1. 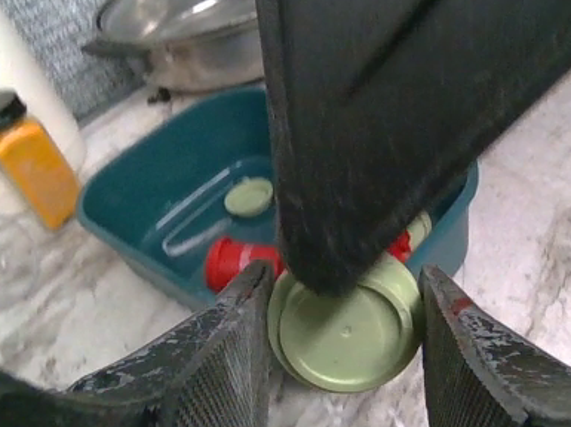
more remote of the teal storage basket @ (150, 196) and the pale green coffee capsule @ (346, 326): the teal storage basket
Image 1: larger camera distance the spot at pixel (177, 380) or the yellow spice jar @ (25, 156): the yellow spice jar @ (25, 156)
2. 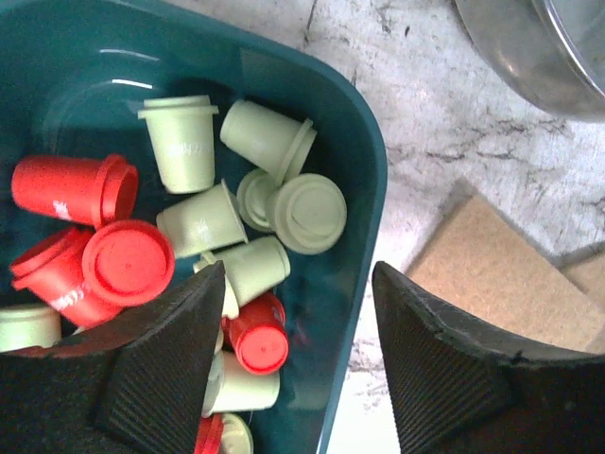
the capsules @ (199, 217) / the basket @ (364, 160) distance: 8.2 cm
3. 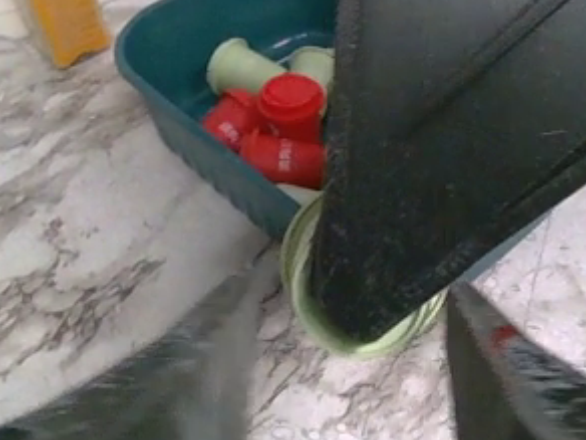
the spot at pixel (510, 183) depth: 12.0 cm
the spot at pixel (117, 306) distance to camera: 39.4 cm
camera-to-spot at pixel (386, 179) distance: 12.4 cm
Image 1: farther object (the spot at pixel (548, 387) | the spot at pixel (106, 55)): the spot at pixel (106, 55)
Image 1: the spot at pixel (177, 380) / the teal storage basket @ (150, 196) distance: 37.2 cm
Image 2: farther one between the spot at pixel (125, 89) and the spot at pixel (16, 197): the spot at pixel (125, 89)
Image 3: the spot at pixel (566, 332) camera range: 35.1 cm
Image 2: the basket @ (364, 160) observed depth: 16.9 cm
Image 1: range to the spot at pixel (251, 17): 51.0 cm
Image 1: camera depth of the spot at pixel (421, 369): 29.7 cm
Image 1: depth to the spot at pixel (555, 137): 40.2 cm
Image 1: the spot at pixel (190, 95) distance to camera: 60.7 cm
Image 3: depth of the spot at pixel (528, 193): 11.8 cm
